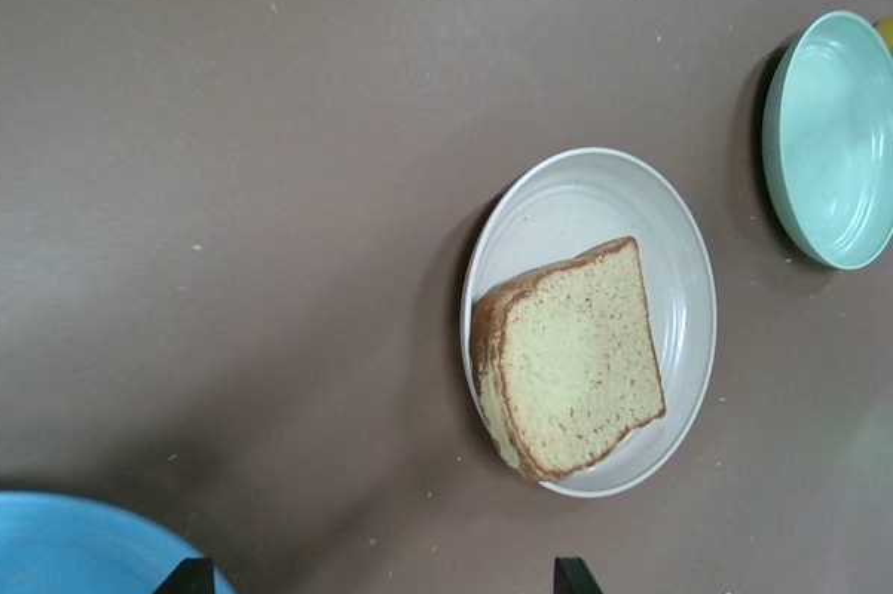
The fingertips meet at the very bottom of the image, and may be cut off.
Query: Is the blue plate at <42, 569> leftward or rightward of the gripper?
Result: Left.
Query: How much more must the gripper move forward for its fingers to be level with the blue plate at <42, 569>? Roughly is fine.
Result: 4 centimeters.
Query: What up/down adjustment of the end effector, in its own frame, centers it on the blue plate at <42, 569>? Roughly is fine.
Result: Down: 2 centimeters.
